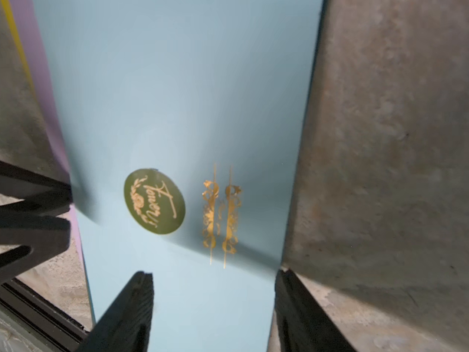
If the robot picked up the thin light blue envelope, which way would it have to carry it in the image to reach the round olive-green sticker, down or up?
down
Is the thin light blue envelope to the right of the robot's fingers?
no
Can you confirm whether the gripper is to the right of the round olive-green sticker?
yes
